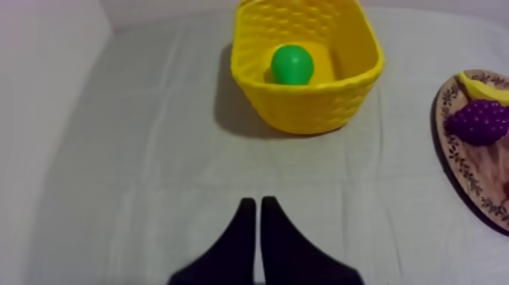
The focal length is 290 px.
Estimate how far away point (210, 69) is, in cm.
52.1
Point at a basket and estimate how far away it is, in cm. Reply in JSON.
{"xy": [310, 106], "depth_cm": 33.9}
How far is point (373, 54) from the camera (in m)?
0.341
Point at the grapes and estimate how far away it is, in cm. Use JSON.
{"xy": [479, 121], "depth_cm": 33.5}
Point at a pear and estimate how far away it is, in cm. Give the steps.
Position in the image: (293, 64)
Opposite edges: (271, 65), (313, 65)
Size in pixels = 313 - 271 = 42 px
Actual size: about 6.4 cm
Distance from the camera = focal length * actual size / size in pixels = 290 * 6.4 / 42 = 44.2 cm
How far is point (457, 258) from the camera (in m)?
0.282
